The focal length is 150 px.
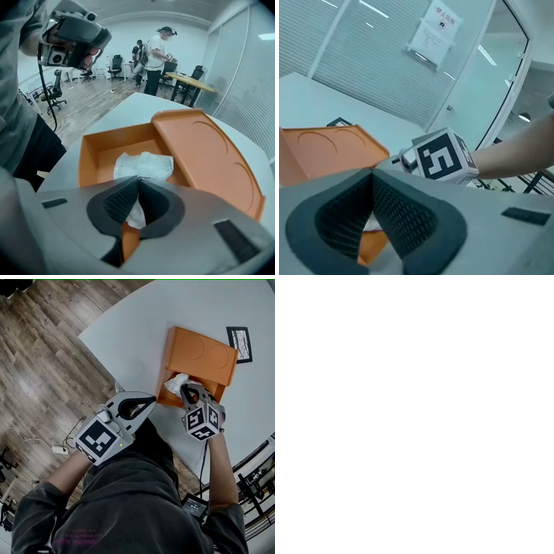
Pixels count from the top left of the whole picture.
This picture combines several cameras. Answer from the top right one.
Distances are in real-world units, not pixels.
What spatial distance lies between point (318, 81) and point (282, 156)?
820mm

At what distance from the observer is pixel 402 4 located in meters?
0.760

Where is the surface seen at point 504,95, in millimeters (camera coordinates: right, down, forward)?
(1137, -464, 1830)

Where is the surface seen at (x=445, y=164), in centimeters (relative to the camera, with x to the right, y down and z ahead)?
(3.8, 3.6, 20.6)

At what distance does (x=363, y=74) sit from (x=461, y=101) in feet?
3.361

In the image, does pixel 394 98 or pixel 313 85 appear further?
pixel 394 98

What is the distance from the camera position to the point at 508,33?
1.414m

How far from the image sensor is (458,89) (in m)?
1.332

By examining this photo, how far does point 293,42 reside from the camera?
22.82 inches

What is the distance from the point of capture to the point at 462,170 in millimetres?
193

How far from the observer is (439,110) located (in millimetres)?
1376

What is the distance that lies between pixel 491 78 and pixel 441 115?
2.531 ft

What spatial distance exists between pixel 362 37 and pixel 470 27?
3.151ft

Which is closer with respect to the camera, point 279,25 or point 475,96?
point 279,25

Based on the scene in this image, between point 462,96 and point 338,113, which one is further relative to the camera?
point 462,96

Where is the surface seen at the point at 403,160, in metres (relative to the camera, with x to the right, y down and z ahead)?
(-0.019, 0.037, 0.243)

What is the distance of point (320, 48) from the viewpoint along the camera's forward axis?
0.680 metres

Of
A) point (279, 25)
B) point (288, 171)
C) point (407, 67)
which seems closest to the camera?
point (288, 171)

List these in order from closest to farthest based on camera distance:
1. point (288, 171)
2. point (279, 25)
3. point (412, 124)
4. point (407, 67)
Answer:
point (288, 171)
point (279, 25)
point (407, 67)
point (412, 124)

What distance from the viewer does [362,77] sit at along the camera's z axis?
2.996 ft

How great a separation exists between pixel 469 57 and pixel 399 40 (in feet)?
2.232

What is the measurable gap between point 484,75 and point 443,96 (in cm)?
59.4

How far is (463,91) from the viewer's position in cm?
146.6
